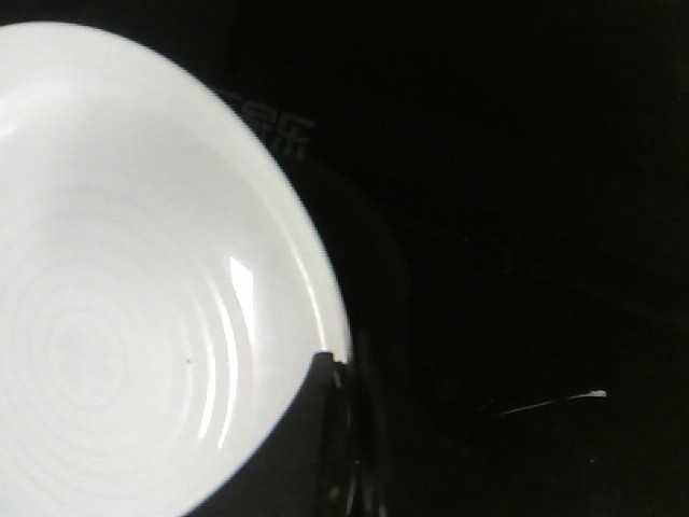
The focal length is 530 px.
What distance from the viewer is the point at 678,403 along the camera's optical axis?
0.548 ft

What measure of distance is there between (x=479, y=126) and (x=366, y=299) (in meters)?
0.071

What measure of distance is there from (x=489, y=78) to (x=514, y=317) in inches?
3.20

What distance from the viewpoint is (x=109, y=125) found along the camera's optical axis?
0.149 meters

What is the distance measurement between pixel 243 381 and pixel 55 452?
6.6cm

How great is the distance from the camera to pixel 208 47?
0.204 meters

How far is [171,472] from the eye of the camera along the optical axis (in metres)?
0.158

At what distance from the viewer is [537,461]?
0.576ft

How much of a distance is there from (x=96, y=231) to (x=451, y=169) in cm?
11.6

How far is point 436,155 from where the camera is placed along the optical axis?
184 millimetres

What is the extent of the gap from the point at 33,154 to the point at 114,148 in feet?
0.086

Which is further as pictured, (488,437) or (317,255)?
(488,437)

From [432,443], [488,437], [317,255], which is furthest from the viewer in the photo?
[488,437]

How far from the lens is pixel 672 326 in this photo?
168 millimetres

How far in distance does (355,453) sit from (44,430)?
0.423 feet

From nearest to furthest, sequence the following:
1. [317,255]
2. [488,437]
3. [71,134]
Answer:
[317,255] < [71,134] < [488,437]

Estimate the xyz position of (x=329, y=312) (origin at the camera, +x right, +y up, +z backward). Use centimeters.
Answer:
(-0.3, -1.7, -13.2)

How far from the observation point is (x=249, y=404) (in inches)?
6.05

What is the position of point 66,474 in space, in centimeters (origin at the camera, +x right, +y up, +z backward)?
(-8.5, -7.0, -16.5)

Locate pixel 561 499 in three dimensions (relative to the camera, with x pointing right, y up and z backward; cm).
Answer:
(7.1, -8.2, -17.3)

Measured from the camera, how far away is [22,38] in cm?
14.1

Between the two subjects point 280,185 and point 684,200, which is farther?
point 684,200
